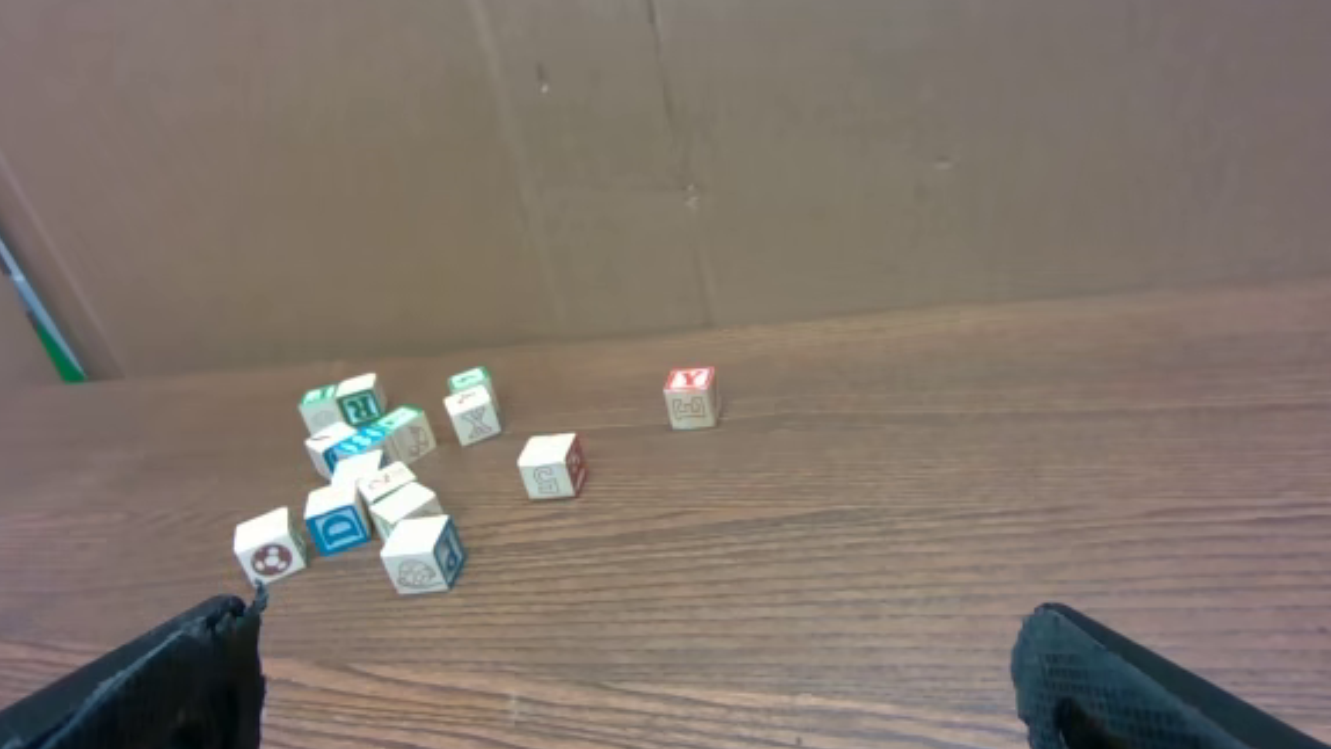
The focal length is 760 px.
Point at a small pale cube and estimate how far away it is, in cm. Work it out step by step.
Position in the image: (423, 555)
Endpoints: (383, 558), (464, 551)
Size in pixels = sqrt((464 - 383)^2 + (558 - 551)^2) = 81 px
Real size ≈ 4.2 cm
Distance from the camera = focal length * real size / size in pixels = 760 * 4.2 / 81 = 39.4 cm
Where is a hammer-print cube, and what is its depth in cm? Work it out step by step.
Position in the image: (692, 390)
Endpoints: (691, 369), (691, 427)
Size in pixels = 427 - 369 = 58 px
Real size ≈ 3.9 cm
Distance from the camera = focal length * real size / size in pixels = 760 * 3.9 / 58 = 51.1 cm
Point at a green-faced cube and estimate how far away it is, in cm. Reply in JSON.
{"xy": [362, 397], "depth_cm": 61.2}
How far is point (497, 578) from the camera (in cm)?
40.5
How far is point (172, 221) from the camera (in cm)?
79.3
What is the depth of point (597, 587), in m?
0.383
